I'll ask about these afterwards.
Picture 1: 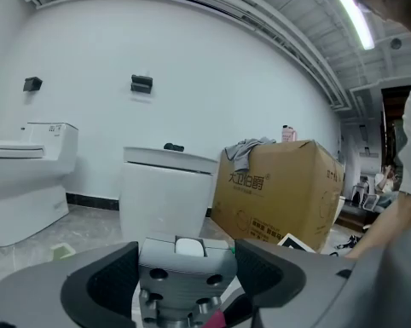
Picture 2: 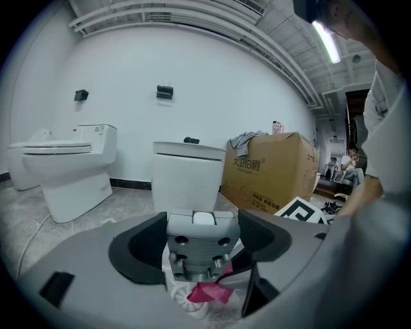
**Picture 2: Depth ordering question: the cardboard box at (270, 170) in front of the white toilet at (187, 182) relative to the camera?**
no

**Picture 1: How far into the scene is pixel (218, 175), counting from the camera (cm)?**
~118.0 cm

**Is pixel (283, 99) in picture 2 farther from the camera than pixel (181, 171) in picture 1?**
yes

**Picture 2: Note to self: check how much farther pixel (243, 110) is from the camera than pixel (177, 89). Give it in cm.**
~25.1 cm

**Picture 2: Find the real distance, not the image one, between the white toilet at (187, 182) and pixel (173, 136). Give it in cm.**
~79.1 cm

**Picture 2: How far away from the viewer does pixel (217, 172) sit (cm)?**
~36.3 cm

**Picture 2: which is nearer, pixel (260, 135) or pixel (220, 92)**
pixel (260, 135)

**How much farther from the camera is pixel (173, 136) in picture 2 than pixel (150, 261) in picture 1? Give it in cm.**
89.7 cm

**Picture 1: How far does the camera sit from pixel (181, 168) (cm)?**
~31.3 cm

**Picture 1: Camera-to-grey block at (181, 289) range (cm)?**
~7.2 cm

